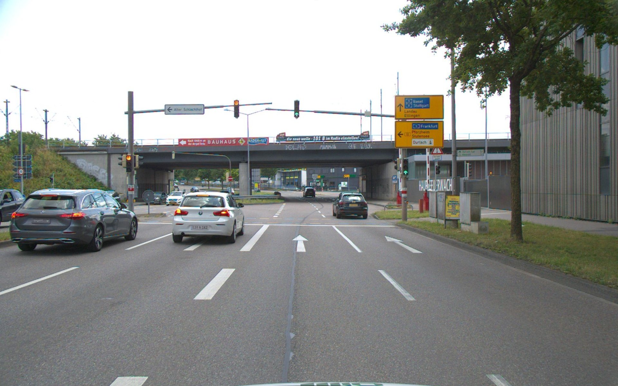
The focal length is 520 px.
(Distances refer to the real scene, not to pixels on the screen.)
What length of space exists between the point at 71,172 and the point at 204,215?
59307mm

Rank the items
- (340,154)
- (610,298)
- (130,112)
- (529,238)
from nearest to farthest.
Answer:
(610,298) < (529,238) < (130,112) < (340,154)

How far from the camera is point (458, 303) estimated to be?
284 inches

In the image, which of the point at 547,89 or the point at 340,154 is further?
the point at 340,154

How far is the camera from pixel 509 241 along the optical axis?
14046mm

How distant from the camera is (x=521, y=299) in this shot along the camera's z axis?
7.56 m

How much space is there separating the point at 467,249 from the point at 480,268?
3.63m

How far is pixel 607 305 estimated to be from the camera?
7.22m

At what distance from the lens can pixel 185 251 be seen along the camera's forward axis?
42.3 ft

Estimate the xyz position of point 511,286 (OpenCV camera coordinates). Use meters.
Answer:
(3.28, 1.52, 8.62)

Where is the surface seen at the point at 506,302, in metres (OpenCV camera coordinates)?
(2.72, 1.52, 7.34)

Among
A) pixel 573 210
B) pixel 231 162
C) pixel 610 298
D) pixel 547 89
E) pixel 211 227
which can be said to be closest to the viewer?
pixel 610 298

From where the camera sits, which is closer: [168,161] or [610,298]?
[610,298]

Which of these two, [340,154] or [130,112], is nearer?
[130,112]

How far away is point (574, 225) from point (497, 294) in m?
14.6

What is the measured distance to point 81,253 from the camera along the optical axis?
40.0ft

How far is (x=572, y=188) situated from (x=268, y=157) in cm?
4885

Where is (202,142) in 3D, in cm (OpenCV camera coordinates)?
(-1461, -584, 6799)

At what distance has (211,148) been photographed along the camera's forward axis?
67.8m

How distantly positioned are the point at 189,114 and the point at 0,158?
53485mm

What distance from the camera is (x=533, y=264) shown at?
1026 cm

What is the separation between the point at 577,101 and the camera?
17.1m

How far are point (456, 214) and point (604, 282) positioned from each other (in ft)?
38.8
